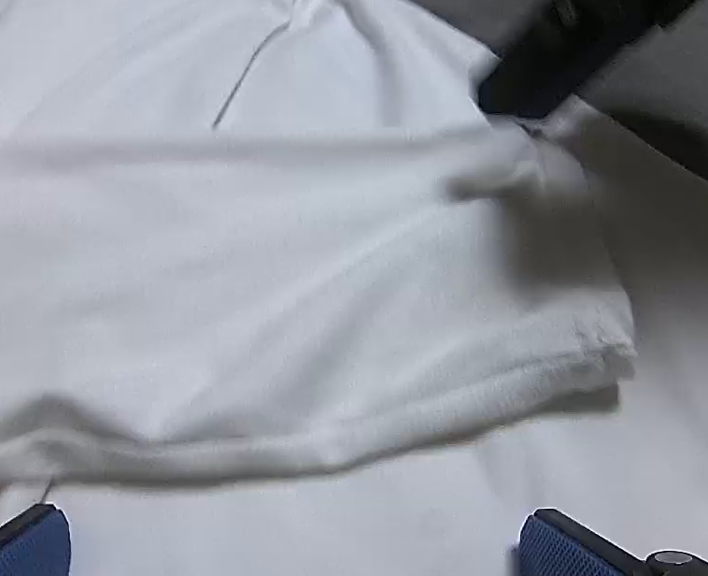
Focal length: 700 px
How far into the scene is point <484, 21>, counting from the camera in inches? 11.4
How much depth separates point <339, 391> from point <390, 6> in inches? 4.8
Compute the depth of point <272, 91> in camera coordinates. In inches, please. 9.7
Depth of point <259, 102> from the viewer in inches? 9.6
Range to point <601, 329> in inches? 6.9
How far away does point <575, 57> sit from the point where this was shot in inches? 6.9
